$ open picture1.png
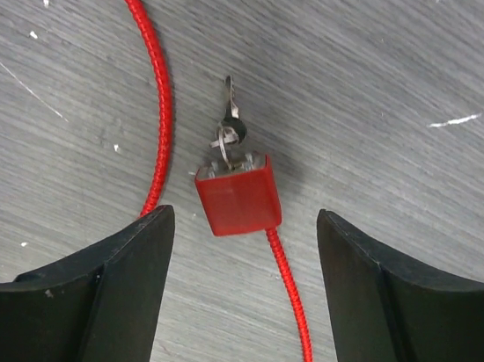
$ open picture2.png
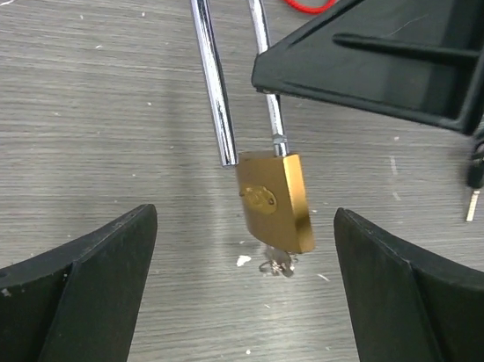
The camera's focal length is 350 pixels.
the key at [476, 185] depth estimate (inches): 11.7
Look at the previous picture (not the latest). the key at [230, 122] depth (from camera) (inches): 6.1
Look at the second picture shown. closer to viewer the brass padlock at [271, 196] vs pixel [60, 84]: brass padlock at [271, 196]
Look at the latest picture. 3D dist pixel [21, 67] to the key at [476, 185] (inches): 14.6
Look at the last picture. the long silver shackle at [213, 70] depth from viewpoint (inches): 4.5
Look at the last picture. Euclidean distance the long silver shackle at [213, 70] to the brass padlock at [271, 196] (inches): 2.6
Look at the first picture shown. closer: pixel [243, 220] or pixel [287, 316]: pixel [243, 220]
